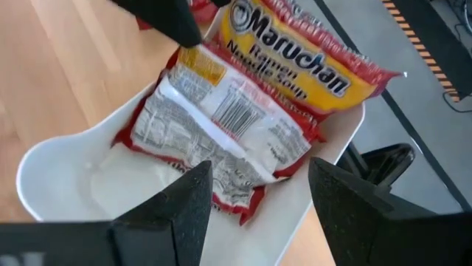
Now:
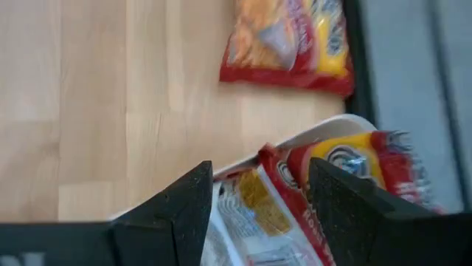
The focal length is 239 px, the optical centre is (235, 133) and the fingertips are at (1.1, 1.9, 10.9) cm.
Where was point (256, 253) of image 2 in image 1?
[216, 109]
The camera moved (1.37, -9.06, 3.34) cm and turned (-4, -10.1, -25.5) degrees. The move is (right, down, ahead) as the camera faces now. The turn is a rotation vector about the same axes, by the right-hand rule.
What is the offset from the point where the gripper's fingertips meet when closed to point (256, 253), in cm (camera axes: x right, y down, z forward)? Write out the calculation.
In image 1: (216, 109)
Lens distortion: small
Without the rotation = (216, 109) rotated by (4, 10.1, 25.5) degrees = (273, 96)
Parallax in y = 96 - 253 = -157 px
Pixels from centre = 96 - 133 = -37 px
Depth = (focal length * move down - pixels from centre * move ahead) / parallax = (239 * (-9.06) - (-37) * 3.34) / (-157) = (-2165.34 - (-123.58)) / (-157) = -2041.76 / (-157) = 13.0 cm
Right of the camera = (x - centre x) * depth / focal length = (256 - 235) * 13.0 / 239 = 1.1 cm
Down from the camera = (y - centre y) * depth / focal length = (253 - 133) * 13.0 / 239 = 6.5 cm
From the fingertips = (right, down, depth) - fingertips = (1.1, 6.5, 13.0) - (1.1, 1.9, 10.9) = (0.0, 4.6, 2.1) cm
Between the fingers? no
